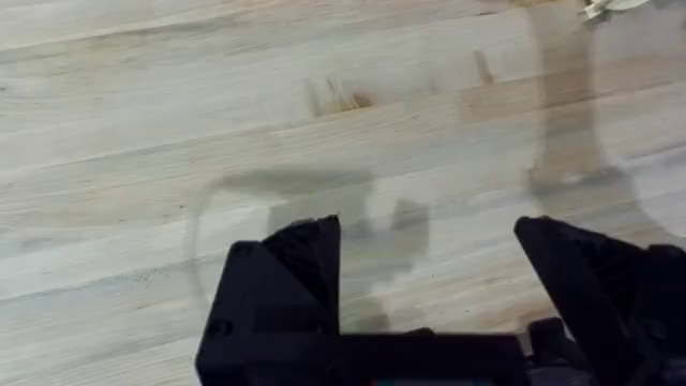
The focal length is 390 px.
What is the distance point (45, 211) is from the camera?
0.447m

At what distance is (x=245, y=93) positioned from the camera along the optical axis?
1.551ft

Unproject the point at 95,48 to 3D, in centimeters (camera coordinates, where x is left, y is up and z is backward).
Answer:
(28.3, 17.2, -45.3)

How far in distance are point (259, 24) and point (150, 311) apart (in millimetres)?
368

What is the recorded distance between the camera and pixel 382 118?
1.614ft

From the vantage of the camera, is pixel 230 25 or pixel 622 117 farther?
pixel 622 117

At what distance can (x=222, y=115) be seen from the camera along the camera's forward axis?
0.470m

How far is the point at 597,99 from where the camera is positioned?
0.525 meters

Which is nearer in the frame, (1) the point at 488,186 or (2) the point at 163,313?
(2) the point at 163,313

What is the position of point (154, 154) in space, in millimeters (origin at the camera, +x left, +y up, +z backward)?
(218, 50, -461)

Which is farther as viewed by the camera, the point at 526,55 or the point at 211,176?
the point at 526,55

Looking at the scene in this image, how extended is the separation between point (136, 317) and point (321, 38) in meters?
0.402

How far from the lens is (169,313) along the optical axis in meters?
0.463

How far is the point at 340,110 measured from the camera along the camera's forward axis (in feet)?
1.594

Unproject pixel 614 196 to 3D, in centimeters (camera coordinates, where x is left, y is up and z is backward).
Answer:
(-37.2, 0.0, -52.9)

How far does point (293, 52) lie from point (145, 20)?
6.91 inches

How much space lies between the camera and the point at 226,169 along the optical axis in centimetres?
47.0

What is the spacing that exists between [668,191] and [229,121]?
59.5cm

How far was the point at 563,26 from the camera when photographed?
52.0 centimetres

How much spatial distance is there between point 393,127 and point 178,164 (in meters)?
0.267

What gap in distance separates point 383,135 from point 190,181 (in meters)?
0.242
